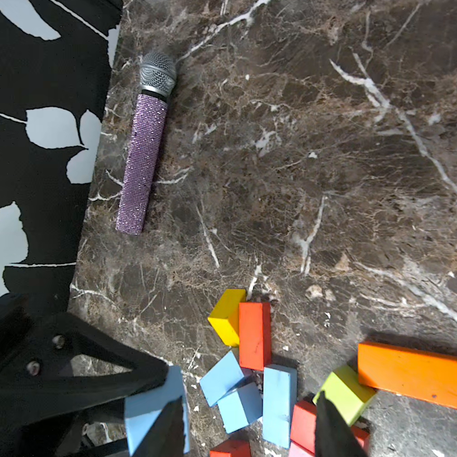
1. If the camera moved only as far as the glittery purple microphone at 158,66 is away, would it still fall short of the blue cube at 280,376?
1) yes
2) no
2)
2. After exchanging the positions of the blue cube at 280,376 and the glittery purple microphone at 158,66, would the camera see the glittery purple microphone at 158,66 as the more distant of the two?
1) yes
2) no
2)
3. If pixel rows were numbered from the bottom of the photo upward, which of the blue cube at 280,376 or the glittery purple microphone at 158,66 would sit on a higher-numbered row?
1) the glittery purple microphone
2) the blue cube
1)
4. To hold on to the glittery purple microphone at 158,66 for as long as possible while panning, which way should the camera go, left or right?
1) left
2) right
1)
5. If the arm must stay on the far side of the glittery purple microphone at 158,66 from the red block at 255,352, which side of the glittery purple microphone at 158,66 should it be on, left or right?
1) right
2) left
2)
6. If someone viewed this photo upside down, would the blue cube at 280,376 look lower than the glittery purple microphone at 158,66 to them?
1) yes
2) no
2)
